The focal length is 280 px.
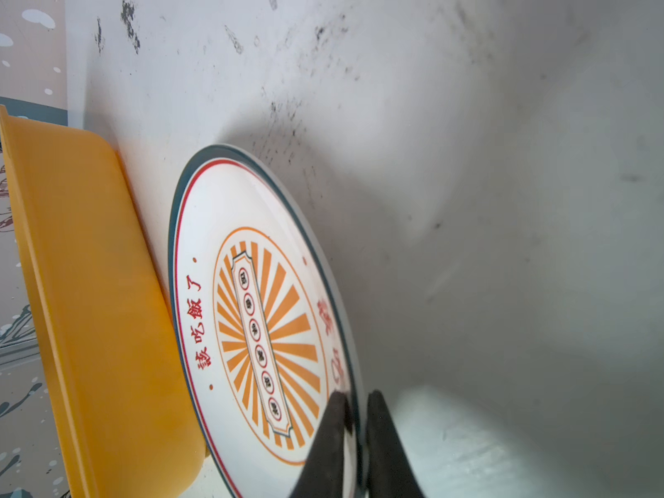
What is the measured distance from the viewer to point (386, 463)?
64 mm

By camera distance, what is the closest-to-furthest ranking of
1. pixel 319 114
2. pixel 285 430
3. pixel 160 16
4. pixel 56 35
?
pixel 319 114
pixel 285 430
pixel 160 16
pixel 56 35

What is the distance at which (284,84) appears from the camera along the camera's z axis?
0.124m

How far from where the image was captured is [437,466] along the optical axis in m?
0.096

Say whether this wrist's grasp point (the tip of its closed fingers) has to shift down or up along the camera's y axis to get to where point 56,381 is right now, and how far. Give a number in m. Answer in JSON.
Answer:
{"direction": "down", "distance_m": 0.036}

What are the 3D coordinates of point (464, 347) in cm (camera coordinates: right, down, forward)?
(4.2, 2.9, 8.4)

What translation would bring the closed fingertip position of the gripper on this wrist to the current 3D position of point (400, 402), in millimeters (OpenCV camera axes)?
(17, 4, 8)

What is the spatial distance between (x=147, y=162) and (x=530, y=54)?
278mm

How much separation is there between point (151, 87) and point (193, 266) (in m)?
0.139

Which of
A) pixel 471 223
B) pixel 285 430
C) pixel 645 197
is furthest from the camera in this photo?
pixel 285 430

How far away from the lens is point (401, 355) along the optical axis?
0.329 ft

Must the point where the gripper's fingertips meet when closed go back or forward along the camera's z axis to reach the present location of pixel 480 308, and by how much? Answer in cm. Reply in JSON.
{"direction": "back", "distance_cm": 1.7}

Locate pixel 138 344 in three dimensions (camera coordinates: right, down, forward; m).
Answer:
(-0.144, 0.067, 0.224)

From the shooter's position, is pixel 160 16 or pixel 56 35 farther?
pixel 56 35

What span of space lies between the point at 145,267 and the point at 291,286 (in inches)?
7.47

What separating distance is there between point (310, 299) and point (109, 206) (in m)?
0.236

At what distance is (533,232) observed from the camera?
67 mm

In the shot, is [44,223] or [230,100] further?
[44,223]

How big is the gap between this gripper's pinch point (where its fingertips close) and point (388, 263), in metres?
0.046

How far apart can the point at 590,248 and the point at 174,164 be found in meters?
0.241

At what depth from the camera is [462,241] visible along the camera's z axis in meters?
0.079

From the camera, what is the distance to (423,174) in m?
0.085

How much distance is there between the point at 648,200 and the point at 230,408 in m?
0.214

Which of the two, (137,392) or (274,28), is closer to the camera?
(274,28)

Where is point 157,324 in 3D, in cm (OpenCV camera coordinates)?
(-14.0, 5.7, 24.0)

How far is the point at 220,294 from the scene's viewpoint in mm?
177

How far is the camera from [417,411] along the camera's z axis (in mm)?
99
